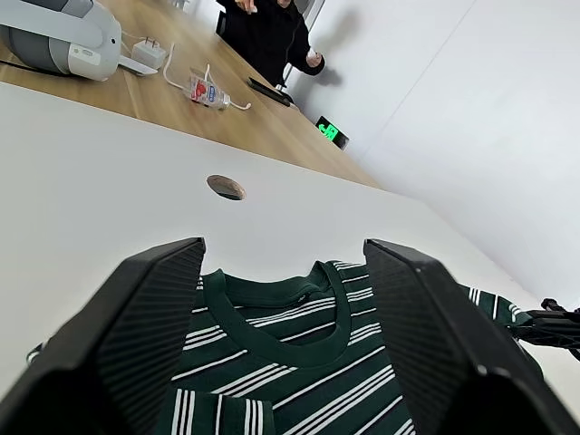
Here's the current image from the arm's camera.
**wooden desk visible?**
yep

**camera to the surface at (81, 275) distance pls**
approximately 167 millimetres

